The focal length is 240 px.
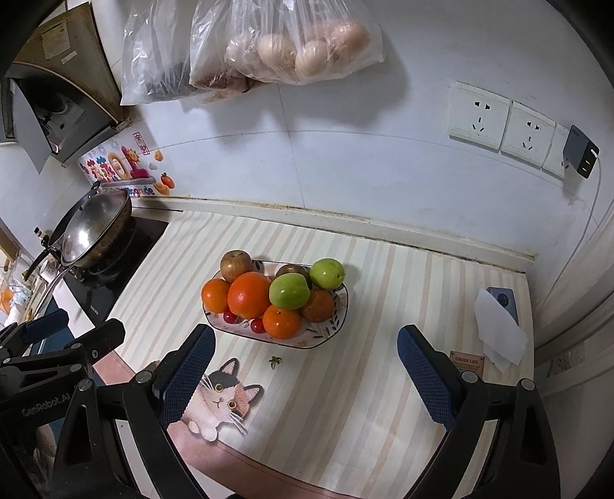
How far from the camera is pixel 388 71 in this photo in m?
0.228

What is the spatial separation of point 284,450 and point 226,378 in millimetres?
160

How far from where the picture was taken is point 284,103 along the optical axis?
1.066ft

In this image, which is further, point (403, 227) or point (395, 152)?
point (403, 227)

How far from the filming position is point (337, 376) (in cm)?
34.2

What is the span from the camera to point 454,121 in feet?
0.801

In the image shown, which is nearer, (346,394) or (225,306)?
(346,394)

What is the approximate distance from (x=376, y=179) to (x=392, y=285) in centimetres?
19.7

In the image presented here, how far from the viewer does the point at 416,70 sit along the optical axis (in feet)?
0.691

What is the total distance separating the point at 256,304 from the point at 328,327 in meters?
0.123

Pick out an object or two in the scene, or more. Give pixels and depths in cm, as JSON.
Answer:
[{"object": "striped mat", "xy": [365, 384], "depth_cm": 32.6}, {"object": "plate", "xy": [338, 319], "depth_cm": 37.9}]

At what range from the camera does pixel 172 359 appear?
3.22 inches

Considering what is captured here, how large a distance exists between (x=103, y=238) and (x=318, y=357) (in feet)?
1.960

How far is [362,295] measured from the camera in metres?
0.421

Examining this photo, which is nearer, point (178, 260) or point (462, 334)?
point (462, 334)

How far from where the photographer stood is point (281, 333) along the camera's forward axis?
0.358m

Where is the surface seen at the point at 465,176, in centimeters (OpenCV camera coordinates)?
(26.3, -13.8, 30.7)

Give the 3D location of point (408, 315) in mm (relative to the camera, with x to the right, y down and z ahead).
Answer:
(182, 96, 382)
